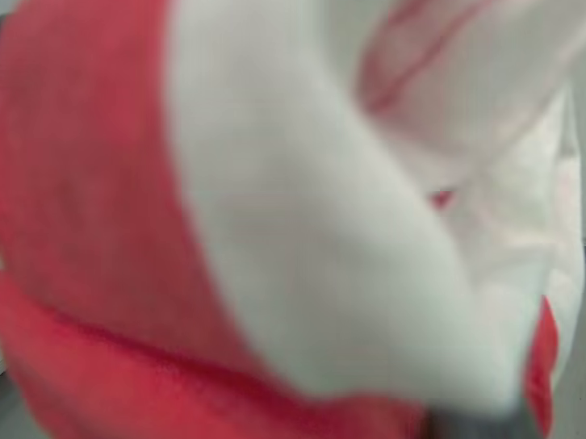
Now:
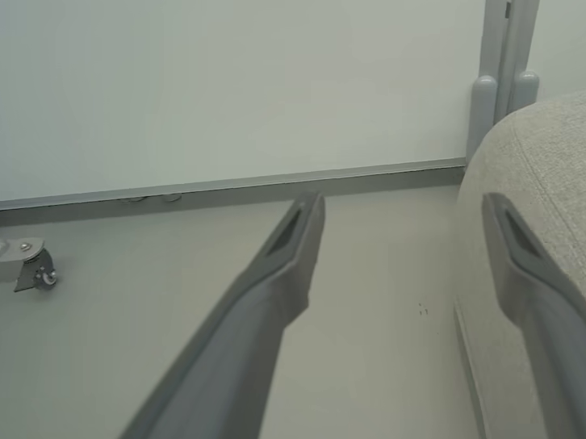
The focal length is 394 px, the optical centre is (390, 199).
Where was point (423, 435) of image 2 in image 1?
out of view
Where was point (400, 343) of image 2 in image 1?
[554, 420]
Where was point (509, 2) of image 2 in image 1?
out of view
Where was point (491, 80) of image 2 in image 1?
out of view
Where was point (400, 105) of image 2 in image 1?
out of view
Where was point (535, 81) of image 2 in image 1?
out of view
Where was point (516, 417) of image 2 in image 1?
out of view
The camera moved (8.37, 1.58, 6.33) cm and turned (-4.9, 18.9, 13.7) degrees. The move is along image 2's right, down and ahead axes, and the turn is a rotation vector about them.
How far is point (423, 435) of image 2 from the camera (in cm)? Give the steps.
In image 1: out of view, so can't triangulate
Depth ≈ 46.0 cm
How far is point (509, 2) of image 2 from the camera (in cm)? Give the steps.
In image 1: out of view, so can't triangulate
Depth ≈ 55.8 cm
